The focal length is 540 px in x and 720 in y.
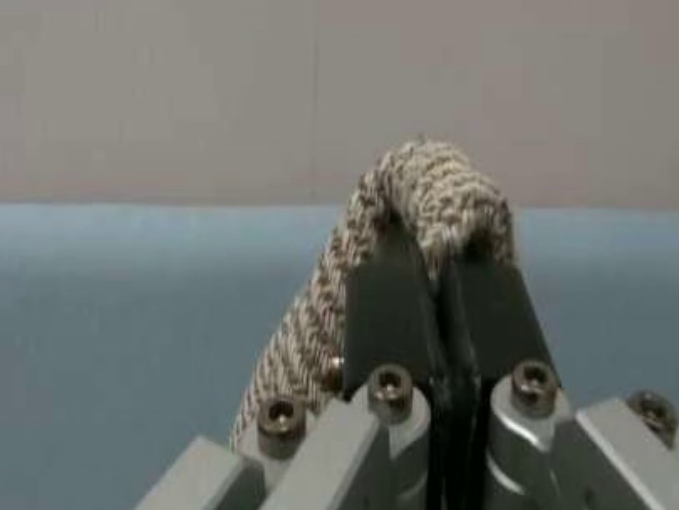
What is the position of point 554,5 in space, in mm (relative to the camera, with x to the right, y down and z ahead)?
(280, -243, 689)

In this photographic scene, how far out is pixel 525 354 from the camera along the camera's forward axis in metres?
0.10

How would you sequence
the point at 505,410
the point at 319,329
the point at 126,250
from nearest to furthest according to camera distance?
the point at 505,410, the point at 319,329, the point at 126,250

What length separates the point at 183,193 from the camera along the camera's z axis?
2.234 feet

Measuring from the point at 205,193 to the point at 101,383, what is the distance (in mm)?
214

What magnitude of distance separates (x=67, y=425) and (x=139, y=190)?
0.22 metres

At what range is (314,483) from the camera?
0.07 m

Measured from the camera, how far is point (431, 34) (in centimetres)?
67.8

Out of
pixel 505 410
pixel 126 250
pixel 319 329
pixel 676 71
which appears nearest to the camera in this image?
pixel 505 410

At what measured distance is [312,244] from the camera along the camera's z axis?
557mm

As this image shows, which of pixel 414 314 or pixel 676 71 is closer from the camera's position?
pixel 414 314

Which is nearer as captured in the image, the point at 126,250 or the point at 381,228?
the point at 381,228

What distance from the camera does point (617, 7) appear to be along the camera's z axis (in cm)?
69.8

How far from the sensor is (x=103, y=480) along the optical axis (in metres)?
0.56

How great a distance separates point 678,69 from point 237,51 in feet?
1.95

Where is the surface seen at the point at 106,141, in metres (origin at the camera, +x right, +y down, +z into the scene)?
(-0.276, -0.101, 0.659)

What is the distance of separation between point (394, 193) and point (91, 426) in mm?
510

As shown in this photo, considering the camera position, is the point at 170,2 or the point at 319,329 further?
the point at 170,2

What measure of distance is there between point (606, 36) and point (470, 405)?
0.73 meters

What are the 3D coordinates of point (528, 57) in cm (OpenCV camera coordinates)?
(24.9, -19.3, 69.7)

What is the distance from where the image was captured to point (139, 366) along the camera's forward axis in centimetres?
55.1

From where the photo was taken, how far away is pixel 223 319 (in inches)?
21.69

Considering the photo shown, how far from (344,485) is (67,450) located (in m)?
0.57
